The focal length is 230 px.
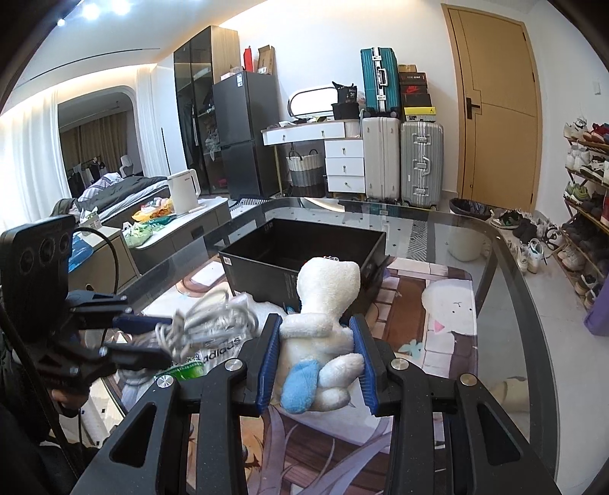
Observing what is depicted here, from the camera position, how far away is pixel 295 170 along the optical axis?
208.5 centimetres

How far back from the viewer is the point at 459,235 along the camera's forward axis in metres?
0.43

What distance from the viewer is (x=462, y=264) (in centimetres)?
33.5

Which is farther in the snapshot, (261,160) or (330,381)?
(261,160)

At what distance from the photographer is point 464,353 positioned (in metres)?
0.19

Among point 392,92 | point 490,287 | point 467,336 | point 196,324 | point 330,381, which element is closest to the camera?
point 330,381

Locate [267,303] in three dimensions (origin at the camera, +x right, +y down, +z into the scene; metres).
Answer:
(-0.056, 0.045, 0.263)

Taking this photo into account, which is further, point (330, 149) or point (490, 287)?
point (330, 149)

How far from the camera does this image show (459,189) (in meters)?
1.92

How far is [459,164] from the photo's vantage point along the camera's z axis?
178.6cm

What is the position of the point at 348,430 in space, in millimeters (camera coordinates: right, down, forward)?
(26, 133, 151)

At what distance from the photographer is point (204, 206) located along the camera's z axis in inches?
43.57

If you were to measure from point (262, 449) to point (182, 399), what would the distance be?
126 millimetres

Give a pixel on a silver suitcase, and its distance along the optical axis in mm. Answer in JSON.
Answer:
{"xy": [421, 162], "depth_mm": 1537}

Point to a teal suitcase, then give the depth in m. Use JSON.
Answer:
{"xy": [379, 82], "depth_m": 1.364}

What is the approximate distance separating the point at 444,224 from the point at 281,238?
1.262 ft

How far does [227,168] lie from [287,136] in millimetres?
860

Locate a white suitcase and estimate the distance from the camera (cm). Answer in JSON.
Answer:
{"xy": [381, 158], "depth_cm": 168.4}

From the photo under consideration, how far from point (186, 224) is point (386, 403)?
43.99 inches

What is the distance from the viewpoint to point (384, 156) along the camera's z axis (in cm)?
166.3
